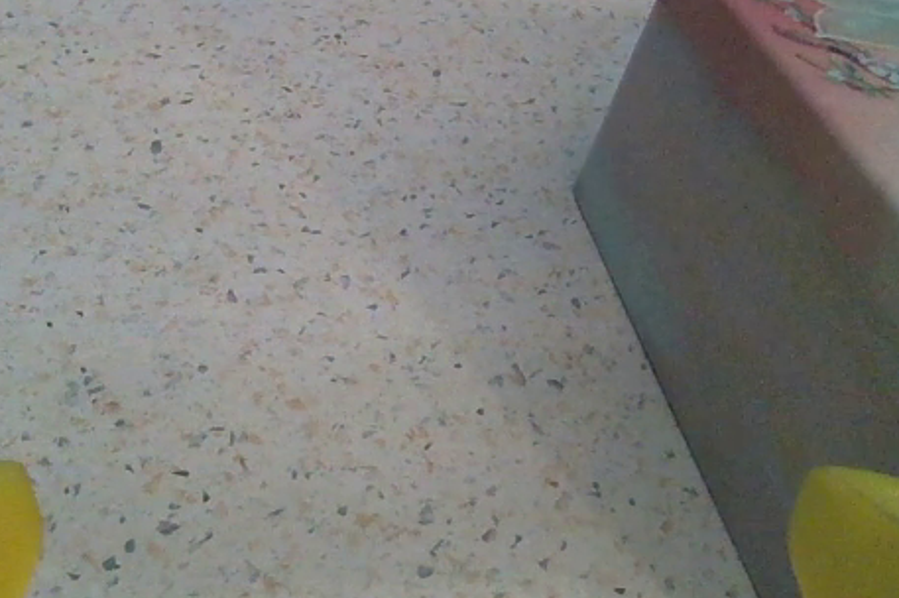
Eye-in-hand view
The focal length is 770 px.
On the horizontal axis of the image, the gripper is positioned relative to the pink box at x=805, y=181 on the left.
The correct sideways move for the gripper to line up with the box lid at x=866, y=40 is to the right.
The vertical direction in the picture that takes the box lid at x=866, y=40 to the pink box at x=805, y=181 is down.
